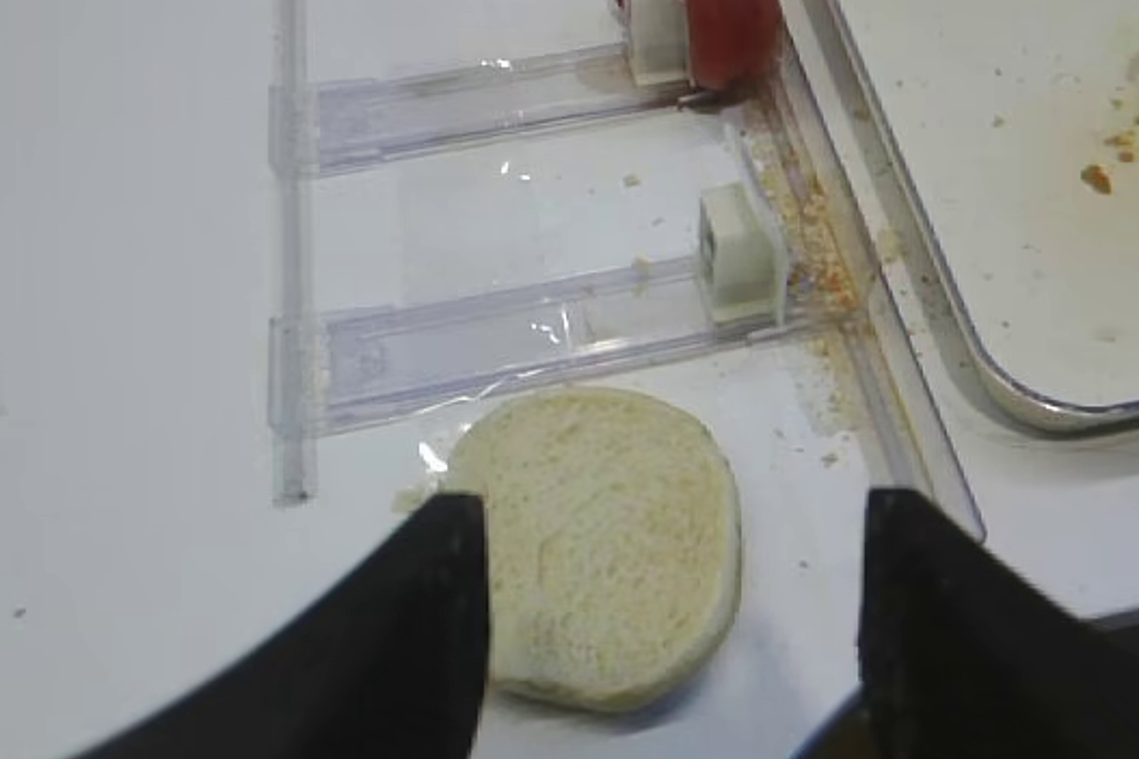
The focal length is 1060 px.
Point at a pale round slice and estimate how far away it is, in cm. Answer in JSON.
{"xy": [606, 487], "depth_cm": 28.3}
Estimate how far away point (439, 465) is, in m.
0.30
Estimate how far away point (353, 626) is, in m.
0.09
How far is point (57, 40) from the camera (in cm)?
41.3
